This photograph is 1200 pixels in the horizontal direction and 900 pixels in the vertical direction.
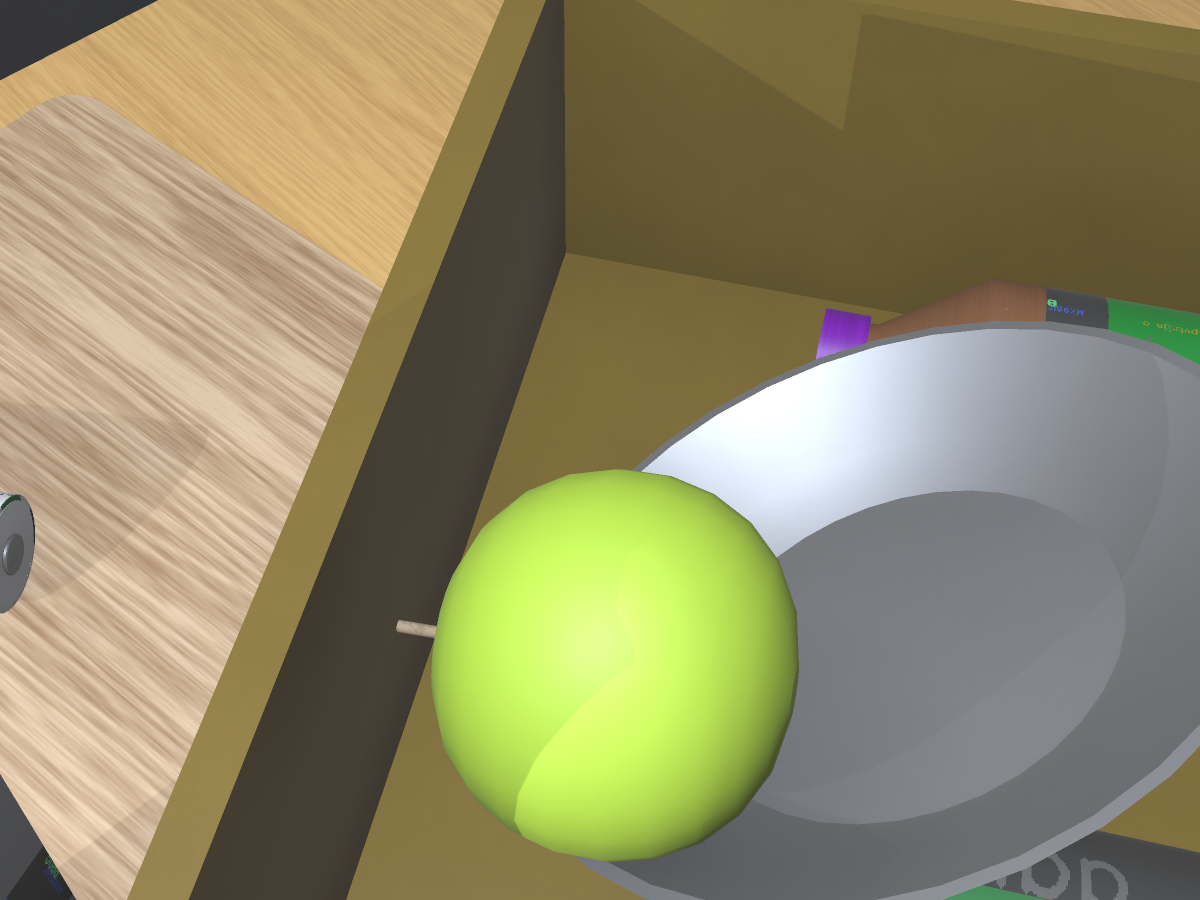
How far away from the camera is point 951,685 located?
14.10 inches

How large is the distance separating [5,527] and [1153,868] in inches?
11.96

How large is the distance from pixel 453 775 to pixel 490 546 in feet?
0.487

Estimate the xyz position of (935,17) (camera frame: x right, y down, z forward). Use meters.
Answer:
(0.089, -0.114, 0.452)

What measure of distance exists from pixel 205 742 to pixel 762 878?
0.108 metres

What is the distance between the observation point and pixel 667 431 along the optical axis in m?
0.514

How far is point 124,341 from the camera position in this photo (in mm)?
537

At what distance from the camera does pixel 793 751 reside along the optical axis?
36.3 centimetres

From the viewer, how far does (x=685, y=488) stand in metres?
0.323

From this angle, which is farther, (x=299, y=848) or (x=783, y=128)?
(x=783, y=128)

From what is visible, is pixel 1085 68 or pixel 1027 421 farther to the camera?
pixel 1085 68

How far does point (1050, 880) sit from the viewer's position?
349 mm

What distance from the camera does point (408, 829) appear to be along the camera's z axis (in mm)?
437

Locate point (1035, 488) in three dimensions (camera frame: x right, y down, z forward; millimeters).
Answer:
(100, 9, 392)

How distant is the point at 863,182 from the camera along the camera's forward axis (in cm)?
50.3

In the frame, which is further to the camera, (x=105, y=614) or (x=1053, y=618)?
(x=105, y=614)

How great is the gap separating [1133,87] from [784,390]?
12.8 cm
